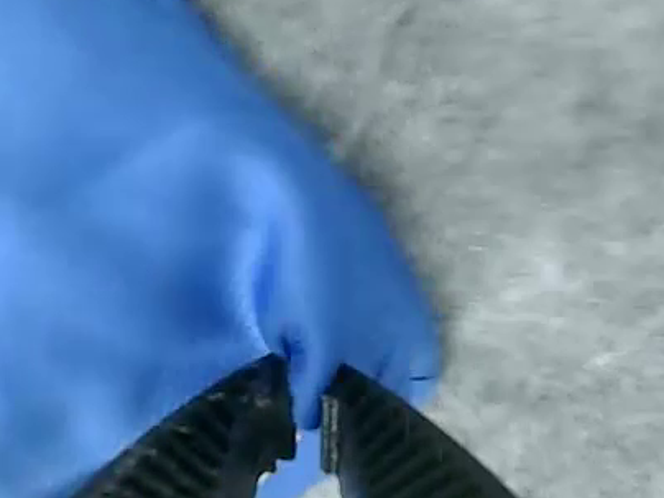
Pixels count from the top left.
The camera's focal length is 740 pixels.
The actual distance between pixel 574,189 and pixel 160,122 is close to 3 in.
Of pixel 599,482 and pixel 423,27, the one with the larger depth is pixel 599,482.
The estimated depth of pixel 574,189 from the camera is 6 in.
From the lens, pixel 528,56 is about 5 in away.
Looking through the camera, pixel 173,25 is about 5 in away.
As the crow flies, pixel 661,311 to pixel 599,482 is 2 in.
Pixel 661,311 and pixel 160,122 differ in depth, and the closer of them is pixel 160,122.
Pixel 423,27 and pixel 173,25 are 2 in apart.
